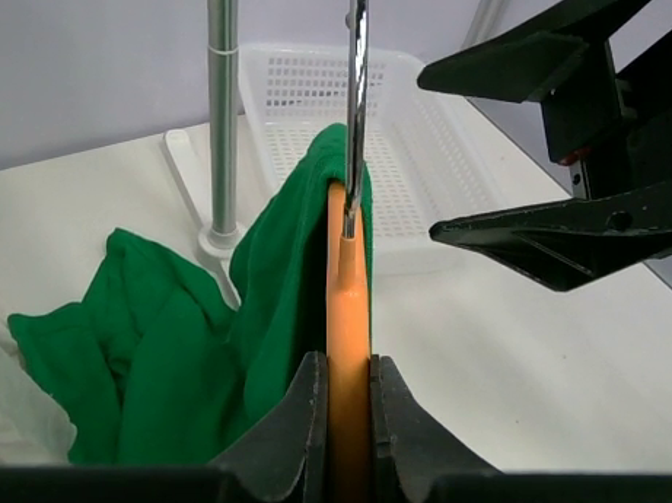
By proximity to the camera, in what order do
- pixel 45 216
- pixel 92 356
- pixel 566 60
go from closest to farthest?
pixel 566 60 < pixel 92 356 < pixel 45 216

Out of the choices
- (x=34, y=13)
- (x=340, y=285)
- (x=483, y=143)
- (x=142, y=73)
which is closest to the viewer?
(x=340, y=285)

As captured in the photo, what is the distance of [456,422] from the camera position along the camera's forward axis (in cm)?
56.2

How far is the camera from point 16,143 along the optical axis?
25.84 inches

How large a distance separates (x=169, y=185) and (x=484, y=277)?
1.309 ft

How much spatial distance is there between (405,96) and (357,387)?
2.421 feet

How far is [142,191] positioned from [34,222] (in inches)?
4.66

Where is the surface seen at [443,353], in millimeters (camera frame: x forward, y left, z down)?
(613, -119, 112)

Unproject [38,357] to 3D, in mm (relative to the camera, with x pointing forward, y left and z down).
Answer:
(478, 248, 89)

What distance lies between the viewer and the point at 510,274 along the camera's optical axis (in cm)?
71.5

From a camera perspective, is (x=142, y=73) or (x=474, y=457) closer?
(x=474, y=457)

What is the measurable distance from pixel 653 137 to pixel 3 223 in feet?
1.997

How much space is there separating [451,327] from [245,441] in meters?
0.576

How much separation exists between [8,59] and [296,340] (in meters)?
0.545

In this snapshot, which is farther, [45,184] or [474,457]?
[45,184]

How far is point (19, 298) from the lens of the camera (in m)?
0.559

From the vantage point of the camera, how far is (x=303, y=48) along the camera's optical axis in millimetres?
765

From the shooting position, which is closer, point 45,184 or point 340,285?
point 340,285

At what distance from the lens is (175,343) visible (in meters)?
0.533

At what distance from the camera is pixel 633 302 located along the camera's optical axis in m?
0.730

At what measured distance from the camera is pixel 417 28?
90.9cm

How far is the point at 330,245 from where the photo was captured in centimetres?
16.9

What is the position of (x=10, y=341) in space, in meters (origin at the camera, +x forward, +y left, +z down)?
(0.480, 0.271, 0.076)
